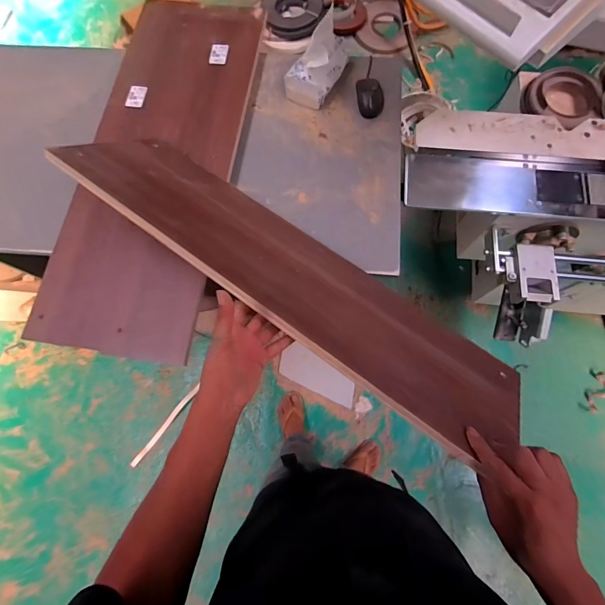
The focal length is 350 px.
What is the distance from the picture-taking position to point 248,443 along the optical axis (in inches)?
60.12

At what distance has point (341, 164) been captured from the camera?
0.809m

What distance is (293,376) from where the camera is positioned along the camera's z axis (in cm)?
158.7

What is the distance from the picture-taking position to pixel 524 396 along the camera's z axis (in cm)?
147.1

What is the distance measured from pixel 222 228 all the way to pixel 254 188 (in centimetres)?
23.2

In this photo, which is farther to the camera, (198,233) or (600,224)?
(600,224)

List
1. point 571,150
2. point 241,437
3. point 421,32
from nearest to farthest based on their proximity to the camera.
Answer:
1. point 571,150
2. point 241,437
3. point 421,32

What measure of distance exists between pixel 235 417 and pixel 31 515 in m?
1.609

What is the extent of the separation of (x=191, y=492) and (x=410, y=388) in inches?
12.19

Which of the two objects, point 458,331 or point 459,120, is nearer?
point 459,120

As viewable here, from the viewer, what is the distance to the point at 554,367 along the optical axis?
4.779ft

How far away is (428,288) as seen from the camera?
5.333 ft

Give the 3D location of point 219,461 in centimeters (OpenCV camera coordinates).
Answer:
(-10.4, 20.0, 44.7)

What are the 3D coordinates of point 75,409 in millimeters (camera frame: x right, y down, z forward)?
(-1022, 481, 1613)

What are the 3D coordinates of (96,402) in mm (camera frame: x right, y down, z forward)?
(-924, 446, 1605)

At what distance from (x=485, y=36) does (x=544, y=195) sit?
0.396m

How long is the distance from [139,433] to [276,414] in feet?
2.149

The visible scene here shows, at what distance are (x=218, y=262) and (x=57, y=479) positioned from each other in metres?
1.579

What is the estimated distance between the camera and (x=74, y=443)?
157.9cm

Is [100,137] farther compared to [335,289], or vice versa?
[100,137]

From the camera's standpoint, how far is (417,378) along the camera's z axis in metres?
0.513

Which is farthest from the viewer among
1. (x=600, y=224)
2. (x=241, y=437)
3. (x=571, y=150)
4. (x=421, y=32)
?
(x=421, y=32)

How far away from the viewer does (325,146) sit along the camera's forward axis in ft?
2.712
